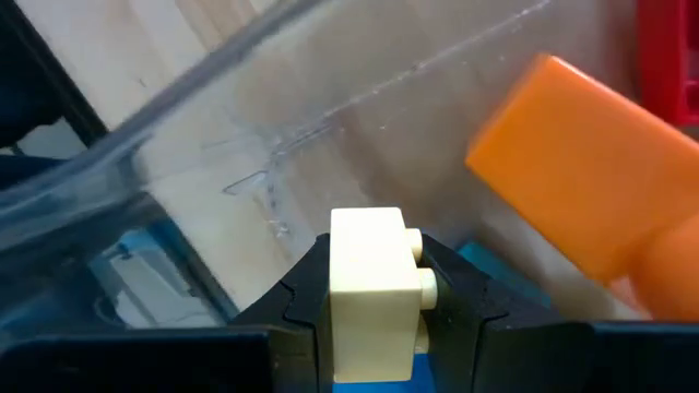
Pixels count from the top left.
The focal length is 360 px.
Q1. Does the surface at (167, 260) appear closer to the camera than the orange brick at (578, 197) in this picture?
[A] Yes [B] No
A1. B

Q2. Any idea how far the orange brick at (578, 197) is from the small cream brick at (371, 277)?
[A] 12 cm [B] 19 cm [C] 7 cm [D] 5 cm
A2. D

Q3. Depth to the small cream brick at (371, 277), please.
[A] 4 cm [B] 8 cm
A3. B

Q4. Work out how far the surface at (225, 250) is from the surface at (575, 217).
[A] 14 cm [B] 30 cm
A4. A

